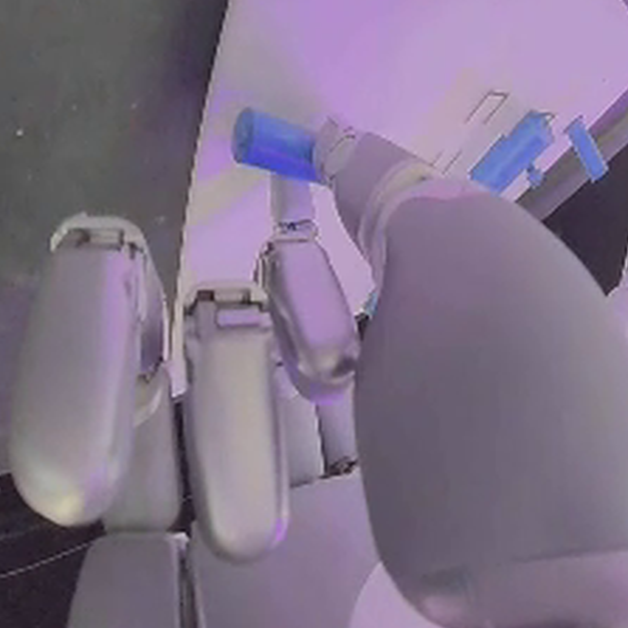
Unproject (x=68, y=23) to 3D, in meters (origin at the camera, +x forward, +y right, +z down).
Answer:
(0.067, -0.058, -0.049)

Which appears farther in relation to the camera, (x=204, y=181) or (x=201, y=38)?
(x=204, y=181)

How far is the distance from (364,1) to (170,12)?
54mm

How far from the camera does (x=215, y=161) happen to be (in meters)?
0.124

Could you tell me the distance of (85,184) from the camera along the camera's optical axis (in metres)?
0.109

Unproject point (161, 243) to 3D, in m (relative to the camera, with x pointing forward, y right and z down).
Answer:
(0.157, -0.066, -0.022)

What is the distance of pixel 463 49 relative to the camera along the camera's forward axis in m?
0.126

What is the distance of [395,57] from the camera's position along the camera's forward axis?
0.117 metres

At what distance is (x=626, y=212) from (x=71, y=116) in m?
0.845

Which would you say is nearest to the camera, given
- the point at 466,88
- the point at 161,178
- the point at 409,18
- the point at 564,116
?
the point at 409,18

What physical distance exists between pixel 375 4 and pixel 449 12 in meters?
0.032

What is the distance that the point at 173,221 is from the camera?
14.7 cm

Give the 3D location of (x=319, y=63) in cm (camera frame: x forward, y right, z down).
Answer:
(10.6, 0.0, -6.1)

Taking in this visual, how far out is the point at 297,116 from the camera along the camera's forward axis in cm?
12.3

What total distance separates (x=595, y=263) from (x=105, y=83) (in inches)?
33.99

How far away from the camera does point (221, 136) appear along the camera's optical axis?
11.6 cm

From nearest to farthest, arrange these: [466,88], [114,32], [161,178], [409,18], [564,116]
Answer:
1. [114,32]
2. [409,18]
3. [161,178]
4. [466,88]
5. [564,116]

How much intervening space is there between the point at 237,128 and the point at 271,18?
32mm

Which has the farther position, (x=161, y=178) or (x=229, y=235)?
(x=229, y=235)

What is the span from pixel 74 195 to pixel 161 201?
0.108ft

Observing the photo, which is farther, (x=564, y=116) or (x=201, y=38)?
(x=564, y=116)

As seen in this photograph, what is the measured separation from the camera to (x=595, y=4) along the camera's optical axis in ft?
0.415

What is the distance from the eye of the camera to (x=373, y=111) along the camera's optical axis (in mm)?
138
